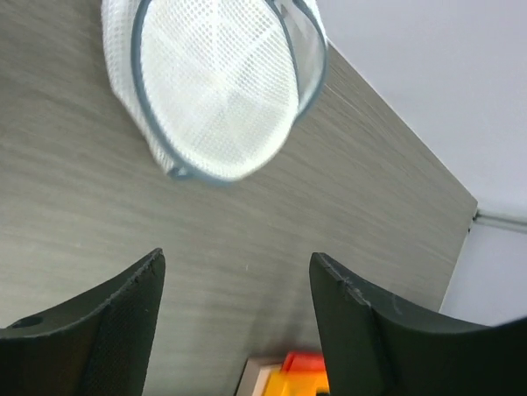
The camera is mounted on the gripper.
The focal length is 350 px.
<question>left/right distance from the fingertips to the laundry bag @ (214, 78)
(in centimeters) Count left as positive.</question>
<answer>+2.0</answer>
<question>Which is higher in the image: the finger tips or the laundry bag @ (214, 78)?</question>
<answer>the laundry bag @ (214, 78)</answer>
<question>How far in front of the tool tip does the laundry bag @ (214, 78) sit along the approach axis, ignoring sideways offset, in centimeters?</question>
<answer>16.1</answer>
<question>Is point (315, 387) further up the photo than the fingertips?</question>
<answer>no</answer>
